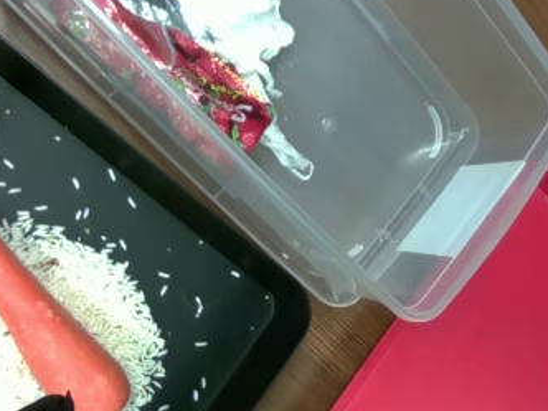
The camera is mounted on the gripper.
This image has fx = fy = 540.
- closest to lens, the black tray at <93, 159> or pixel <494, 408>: the black tray at <93, 159>
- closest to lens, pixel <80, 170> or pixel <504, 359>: pixel <80, 170>
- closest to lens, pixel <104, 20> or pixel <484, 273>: pixel <104, 20>
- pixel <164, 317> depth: 0.329 metres
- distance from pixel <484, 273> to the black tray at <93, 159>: 0.291 metres
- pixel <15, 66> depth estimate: 0.313 metres
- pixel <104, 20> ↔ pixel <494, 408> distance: 0.374 metres
